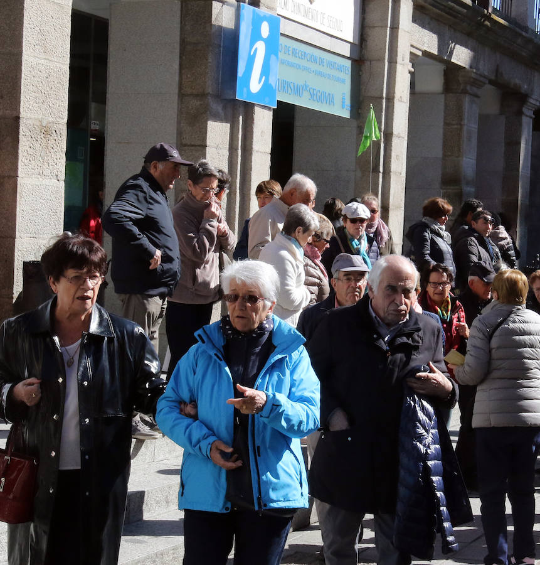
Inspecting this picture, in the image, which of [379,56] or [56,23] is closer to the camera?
[56,23]

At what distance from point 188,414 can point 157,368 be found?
0.23 meters

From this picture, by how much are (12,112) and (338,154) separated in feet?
24.5

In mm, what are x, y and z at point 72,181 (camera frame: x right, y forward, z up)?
(-2294, 12133, 1169)

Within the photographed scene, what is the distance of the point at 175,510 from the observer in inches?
262

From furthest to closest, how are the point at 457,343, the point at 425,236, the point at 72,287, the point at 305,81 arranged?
the point at 305,81 > the point at 425,236 > the point at 457,343 > the point at 72,287

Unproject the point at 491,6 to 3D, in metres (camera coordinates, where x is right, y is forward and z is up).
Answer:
(3.74, 17.66, 4.66)

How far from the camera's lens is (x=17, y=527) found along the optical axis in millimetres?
4020

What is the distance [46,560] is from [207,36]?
24.0 ft

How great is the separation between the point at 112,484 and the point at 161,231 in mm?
3249

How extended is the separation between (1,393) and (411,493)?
6.17 feet

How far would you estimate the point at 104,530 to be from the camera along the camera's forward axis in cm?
400

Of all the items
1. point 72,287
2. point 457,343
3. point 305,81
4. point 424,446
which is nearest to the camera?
point 72,287

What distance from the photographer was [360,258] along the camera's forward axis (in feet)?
20.9

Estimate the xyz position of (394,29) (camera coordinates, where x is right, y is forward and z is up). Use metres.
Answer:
(1.69, 14.18, 3.43)

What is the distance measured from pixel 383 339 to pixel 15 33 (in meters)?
4.38

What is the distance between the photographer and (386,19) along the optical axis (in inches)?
551

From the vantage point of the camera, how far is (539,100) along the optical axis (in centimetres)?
2089

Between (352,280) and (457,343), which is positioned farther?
(457,343)

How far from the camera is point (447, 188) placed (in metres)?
17.5

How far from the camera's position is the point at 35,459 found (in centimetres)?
391

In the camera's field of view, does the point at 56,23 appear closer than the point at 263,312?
No

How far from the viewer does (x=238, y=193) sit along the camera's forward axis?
430 inches
